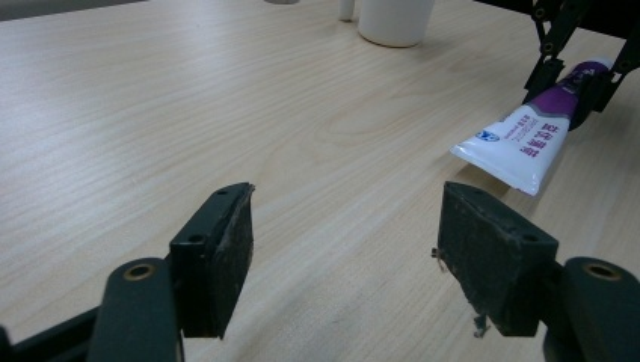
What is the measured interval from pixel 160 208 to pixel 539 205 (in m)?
0.197

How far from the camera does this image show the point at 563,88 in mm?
224

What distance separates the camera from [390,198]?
173mm

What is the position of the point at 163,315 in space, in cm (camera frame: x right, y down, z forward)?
(-2.6, 2.2, 5.3)

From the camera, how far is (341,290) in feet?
0.434

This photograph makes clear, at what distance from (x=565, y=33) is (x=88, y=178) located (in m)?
0.302

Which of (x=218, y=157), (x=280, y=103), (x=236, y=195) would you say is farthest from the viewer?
(x=280, y=103)

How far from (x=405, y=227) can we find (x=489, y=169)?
0.191ft

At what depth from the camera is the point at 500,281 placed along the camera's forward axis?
0.070m

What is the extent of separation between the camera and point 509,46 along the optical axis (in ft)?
1.192

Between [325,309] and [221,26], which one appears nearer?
[325,309]

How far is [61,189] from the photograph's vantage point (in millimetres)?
160

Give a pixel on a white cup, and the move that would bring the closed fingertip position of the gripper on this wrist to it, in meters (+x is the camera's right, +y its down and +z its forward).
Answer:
(394, 20), offset (0.062, -0.161, 0.198)

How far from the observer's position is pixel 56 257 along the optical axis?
133 mm

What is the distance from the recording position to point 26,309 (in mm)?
117

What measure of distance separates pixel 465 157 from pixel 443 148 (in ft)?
0.102

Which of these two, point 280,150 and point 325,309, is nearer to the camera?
point 325,309

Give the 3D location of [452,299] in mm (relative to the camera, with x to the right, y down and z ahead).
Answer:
(54, 48, 133)
